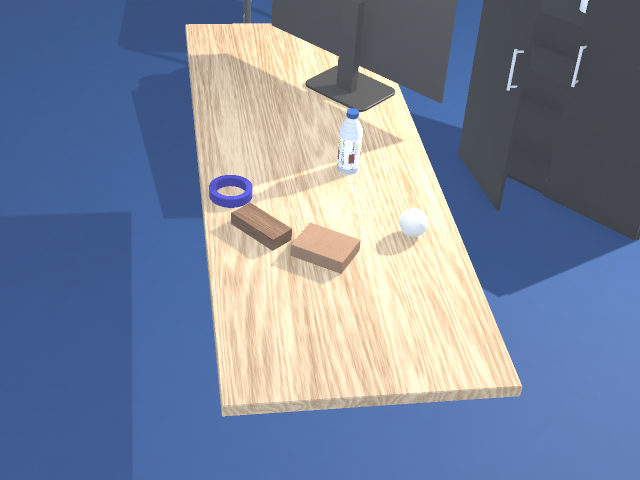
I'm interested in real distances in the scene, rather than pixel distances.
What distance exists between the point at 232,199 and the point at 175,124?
1774 millimetres

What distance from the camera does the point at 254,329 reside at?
2.133 m

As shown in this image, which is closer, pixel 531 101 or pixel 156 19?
pixel 531 101

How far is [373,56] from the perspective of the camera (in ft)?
9.283

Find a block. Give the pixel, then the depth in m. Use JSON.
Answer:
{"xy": [261, 226], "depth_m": 2.358}

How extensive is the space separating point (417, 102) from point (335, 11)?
159.1 centimetres

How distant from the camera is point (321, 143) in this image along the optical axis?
2.713 metres

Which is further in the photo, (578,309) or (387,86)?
(578,309)

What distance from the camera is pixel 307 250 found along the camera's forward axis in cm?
229.9

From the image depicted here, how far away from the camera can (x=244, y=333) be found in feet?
6.960

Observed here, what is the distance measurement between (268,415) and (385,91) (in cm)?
97.8

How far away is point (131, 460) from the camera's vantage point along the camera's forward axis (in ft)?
9.132

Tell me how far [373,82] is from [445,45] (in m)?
0.367

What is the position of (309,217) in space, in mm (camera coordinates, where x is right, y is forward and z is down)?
(-25, 2451, -53)

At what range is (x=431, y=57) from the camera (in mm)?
2694

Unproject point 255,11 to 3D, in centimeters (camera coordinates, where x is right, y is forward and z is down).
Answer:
(-31.2, 500.3, -110.5)

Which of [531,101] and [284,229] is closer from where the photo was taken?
[284,229]

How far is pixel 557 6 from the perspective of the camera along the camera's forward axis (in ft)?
11.831

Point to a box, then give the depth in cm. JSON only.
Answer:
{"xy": [325, 248], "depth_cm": 230.7}
